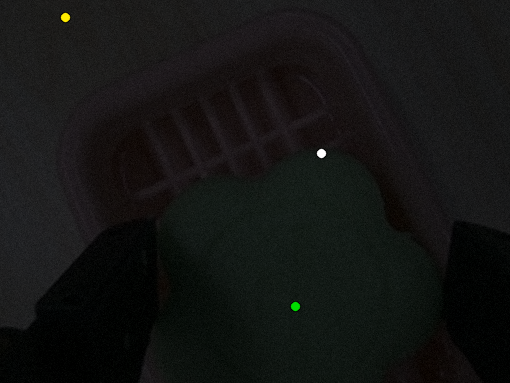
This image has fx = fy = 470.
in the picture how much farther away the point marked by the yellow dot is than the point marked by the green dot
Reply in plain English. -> My estimate is 0.065 m.
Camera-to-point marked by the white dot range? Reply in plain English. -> Its depth is about 0.104 m.
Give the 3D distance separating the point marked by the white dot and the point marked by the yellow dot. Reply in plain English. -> roughly 0.109 m
